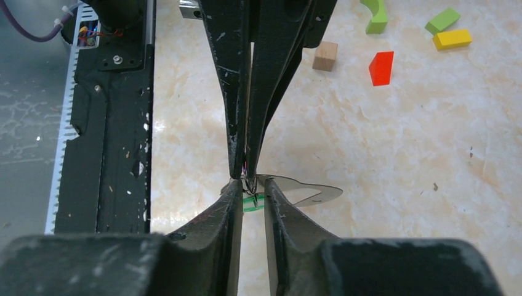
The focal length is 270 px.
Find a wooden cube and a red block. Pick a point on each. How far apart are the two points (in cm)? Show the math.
Wooden cube: at (325, 57), depth ≈ 38.6 cm
Red block: at (381, 64), depth ≈ 38.8 cm
Difference in the image plane ≈ 8.4 cm
Depth difference = 38.8 − 38.6 = 0.2 cm
Distance = √(difference in the image plane² + depth difference²) = √(8.4² + 0.2²) = 8.4 cm
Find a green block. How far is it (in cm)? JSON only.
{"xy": [448, 16], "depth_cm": 42.6}
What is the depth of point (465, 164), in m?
0.364
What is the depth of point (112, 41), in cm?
42.2
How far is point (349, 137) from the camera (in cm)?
37.8
